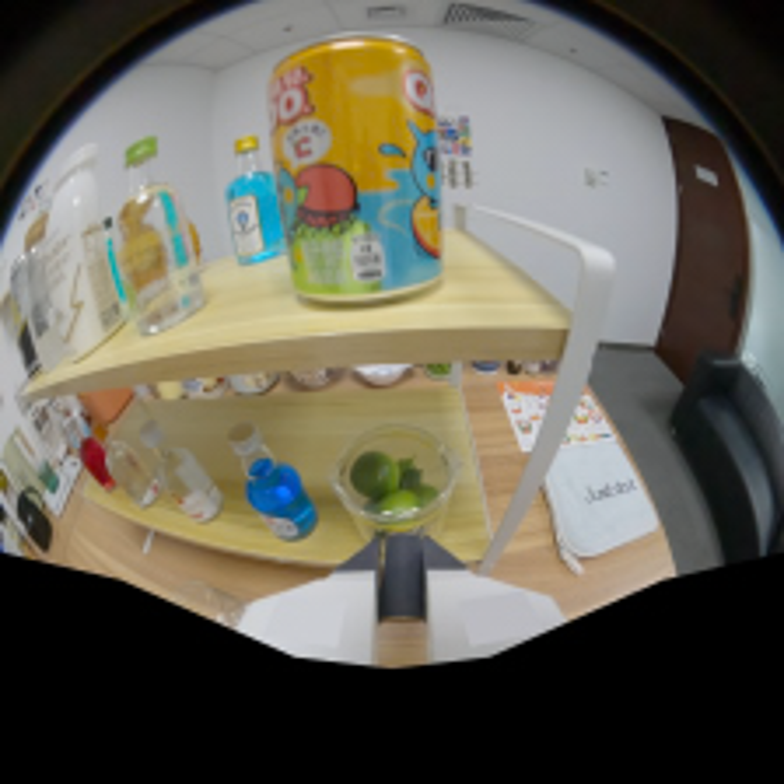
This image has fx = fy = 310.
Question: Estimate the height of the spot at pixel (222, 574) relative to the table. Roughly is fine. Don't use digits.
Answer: zero centimetres

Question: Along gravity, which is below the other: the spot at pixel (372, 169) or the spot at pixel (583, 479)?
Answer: the spot at pixel (583, 479)

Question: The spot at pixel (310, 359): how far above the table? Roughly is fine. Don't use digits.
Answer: thirty-two centimetres

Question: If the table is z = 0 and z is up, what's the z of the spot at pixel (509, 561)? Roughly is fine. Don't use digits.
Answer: zero centimetres

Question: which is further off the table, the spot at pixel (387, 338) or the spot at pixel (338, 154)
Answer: the spot at pixel (338, 154)

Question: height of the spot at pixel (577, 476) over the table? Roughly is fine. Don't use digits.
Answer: two centimetres

